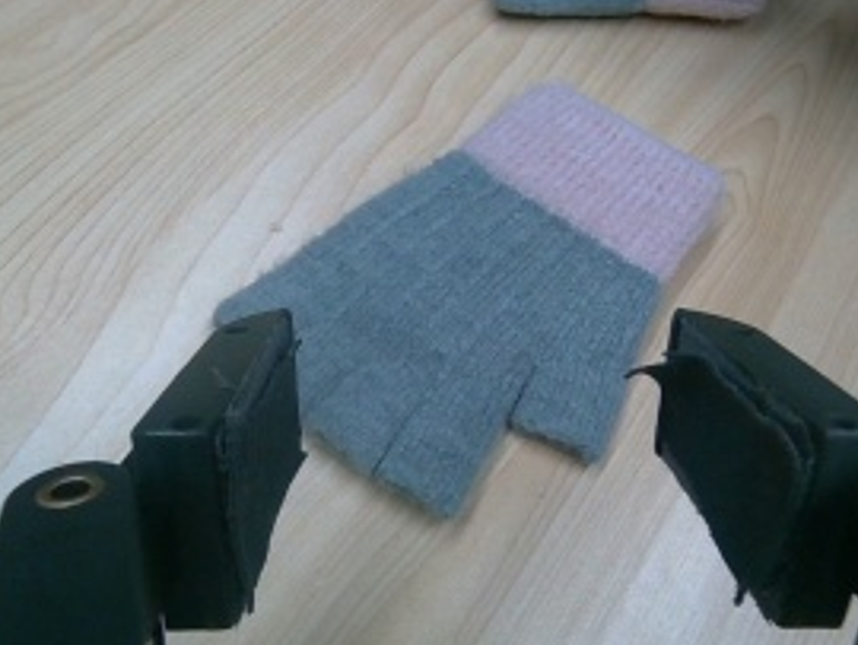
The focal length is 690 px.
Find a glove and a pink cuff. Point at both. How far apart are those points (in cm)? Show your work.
Glove: pixel (471, 300), depth ≈ 20.8 cm
Pink cuff: pixel (630, 189), depth ≈ 22.8 cm
Gap in the image plane ≈ 6.7 cm
Depth gap = 22.8 − 20.8 = 2.0 cm
Straight-line distance = √(gap in the image plane² + depth gap²) = √(6.7² + 2.0²) = 7.0 cm
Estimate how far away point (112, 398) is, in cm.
19.3
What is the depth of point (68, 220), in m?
0.218
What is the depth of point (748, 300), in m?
0.235
